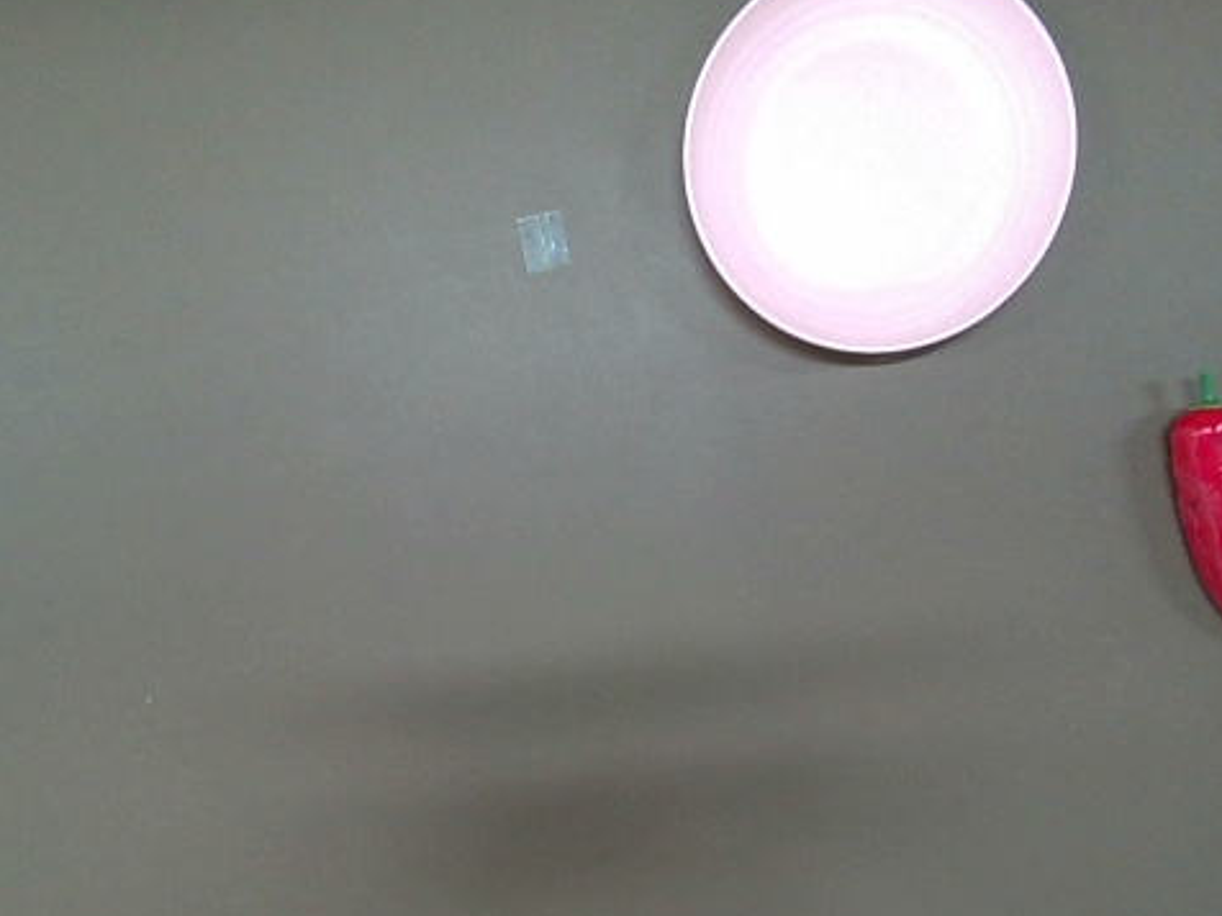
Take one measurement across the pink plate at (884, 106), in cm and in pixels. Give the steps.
Physical span: about 19.7 cm
Edges: (684, 159), (1074, 159)
Span in the image = 1074 - 684 = 390 px
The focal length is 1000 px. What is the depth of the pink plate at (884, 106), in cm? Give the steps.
Depth = focal length * physical span / span in the image = 1000 * 19.7 / 390 = 50.5 cm
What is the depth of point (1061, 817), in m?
0.568
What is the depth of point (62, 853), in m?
0.599
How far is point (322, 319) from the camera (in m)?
0.546
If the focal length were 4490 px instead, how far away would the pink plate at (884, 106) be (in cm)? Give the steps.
Depth = focal length * physical span / span in the image = 4490 * 19.7 / 390 = 226.8 cm
